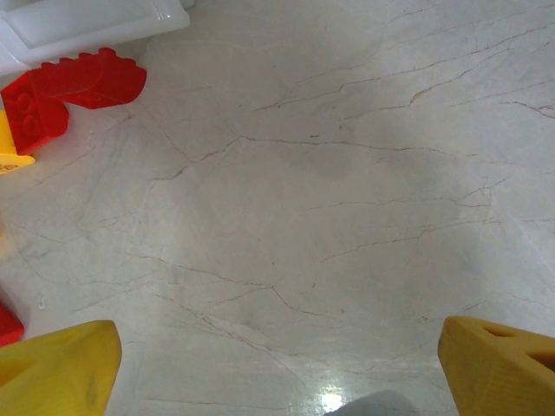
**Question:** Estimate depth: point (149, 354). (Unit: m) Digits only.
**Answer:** 0.222

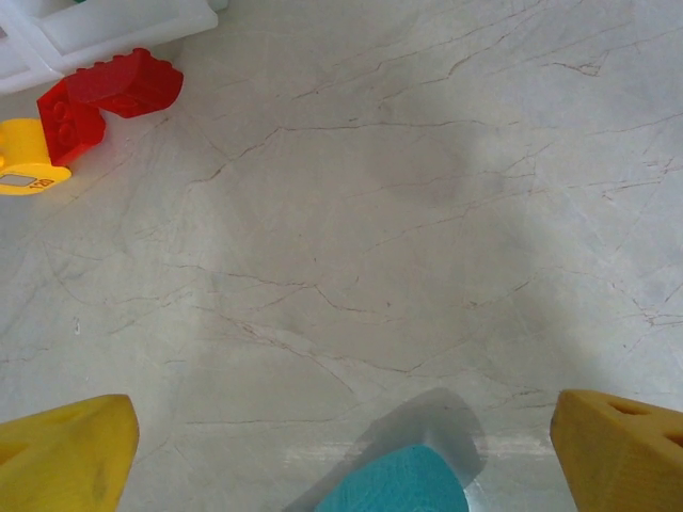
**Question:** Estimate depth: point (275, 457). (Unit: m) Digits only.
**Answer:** 0.226

